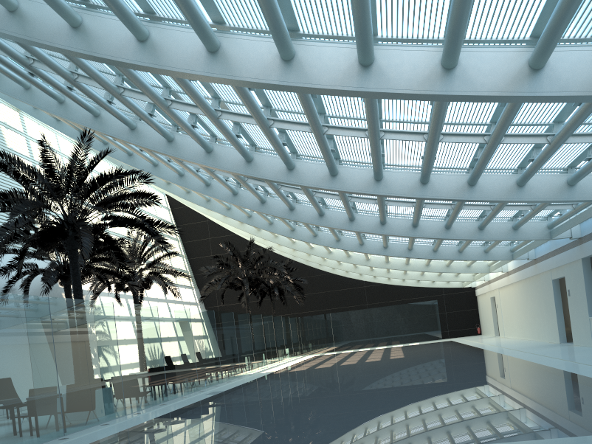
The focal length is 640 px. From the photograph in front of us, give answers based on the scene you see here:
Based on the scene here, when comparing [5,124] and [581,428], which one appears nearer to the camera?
[581,428]

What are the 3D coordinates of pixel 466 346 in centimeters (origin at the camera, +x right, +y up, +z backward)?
(799, -580, -2993)

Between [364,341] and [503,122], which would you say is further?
[364,341]

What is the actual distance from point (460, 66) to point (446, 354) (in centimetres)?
1884

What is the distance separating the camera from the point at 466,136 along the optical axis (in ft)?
36.3

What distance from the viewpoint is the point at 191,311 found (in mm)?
20327

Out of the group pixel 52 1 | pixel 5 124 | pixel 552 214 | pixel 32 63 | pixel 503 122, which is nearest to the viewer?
pixel 52 1

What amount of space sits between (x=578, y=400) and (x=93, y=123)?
1178 cm

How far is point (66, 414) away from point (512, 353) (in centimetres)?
1455

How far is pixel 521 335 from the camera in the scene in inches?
1163

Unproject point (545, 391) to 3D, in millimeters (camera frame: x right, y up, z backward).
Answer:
(4121, -2783, -10490)

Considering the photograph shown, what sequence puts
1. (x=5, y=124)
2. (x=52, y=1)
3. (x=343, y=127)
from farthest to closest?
(x=5, y=124) > (x=343, y=127) > (x=52, y=1)

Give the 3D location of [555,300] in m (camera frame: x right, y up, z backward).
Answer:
(9.10, -2.79, -22.88)

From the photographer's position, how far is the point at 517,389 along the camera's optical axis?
1122cm

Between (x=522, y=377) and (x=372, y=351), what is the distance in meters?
24.9

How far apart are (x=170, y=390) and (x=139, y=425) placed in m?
5.03

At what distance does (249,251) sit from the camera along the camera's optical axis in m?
33.2

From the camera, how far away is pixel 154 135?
15.1 meters

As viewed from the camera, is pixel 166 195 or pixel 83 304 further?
pixel 166 195

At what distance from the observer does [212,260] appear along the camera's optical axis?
46407mm

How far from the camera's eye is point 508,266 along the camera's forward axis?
1214 inches

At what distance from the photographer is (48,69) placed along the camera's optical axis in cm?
1243

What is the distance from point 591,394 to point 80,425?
29.9 ft
